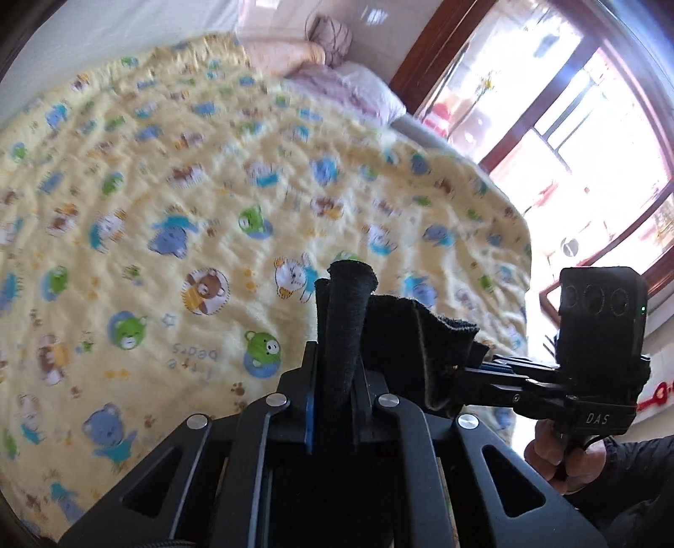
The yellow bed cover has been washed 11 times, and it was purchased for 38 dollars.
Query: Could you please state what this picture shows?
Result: A black gripper holds a piece of dark fabric in front of a bed with a yellow, animal-patterned cover, while a person's hand is visible at the right beside a black device.
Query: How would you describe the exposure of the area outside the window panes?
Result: Very bright and overexposed.
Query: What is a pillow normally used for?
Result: A pillow is normally used to support the head while resting or sleeping.
Query: Camera-to-pale yellow quilted bedspread seen at (177, 202) range? No need to be exact.
Result: 16 cm
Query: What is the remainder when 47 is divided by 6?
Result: The remainder is 5.
Query: Check whether the distance from the camera to the spot at (439, 92) is below 200 cm.
Result: yes
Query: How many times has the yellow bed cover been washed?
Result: The yellow bed cover has been washed 11 times.
